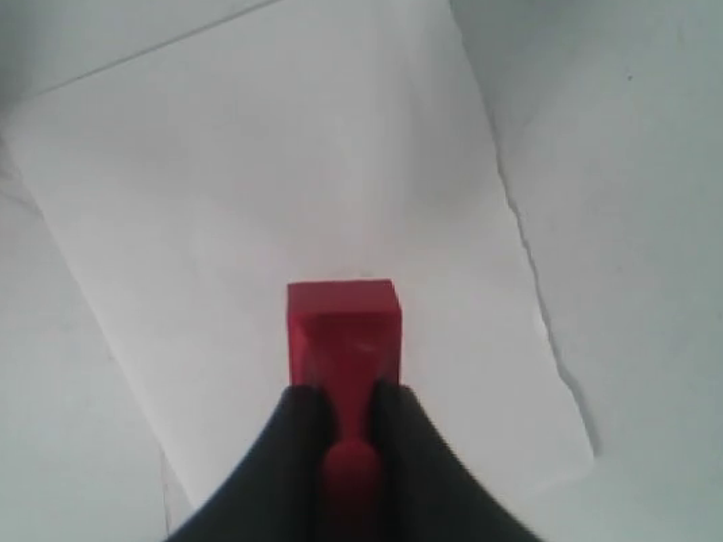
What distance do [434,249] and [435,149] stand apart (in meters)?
0.03

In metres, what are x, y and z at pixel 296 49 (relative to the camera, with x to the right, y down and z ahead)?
(-0.015, -0.051, 0.152)

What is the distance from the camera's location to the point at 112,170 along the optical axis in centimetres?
15.3

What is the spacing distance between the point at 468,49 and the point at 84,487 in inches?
5.69

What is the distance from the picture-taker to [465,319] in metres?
0.17

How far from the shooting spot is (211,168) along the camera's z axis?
0.16 m

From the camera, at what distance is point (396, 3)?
0.15 meters

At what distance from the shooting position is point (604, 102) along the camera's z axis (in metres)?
0.17

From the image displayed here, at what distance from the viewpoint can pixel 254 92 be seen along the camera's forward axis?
0.15m

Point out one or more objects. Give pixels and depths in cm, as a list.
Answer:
- white paper [247, 165]: 15.7 cm
- red stamp [342, 323]: 11.3 cm

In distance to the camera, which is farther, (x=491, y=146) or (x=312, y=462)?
(x=491, y=146)

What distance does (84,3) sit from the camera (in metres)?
0.14

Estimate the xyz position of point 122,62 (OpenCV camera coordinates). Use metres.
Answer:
(-0.054, -0.047, 0.148)

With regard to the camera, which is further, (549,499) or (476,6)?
(549,499)

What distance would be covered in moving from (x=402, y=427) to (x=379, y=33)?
0.10 m

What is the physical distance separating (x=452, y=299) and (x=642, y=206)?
5.4cm

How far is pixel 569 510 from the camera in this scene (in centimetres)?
19.2
